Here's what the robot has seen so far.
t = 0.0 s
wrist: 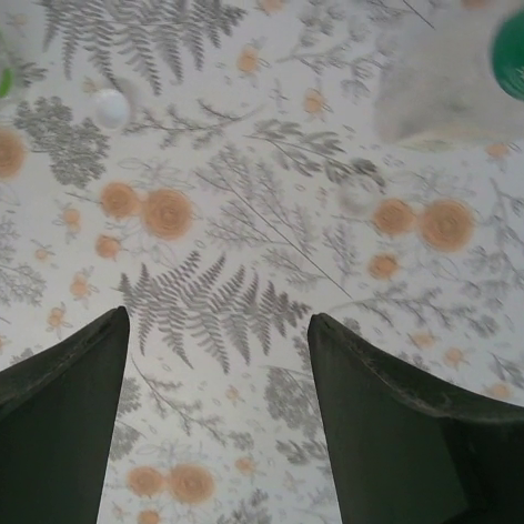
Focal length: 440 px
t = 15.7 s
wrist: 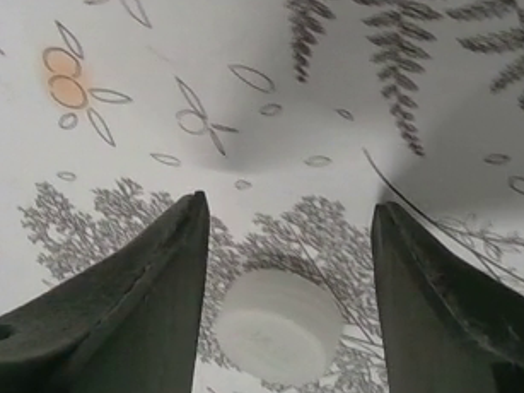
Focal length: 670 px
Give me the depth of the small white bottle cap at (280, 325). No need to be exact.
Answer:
approximately 7 in
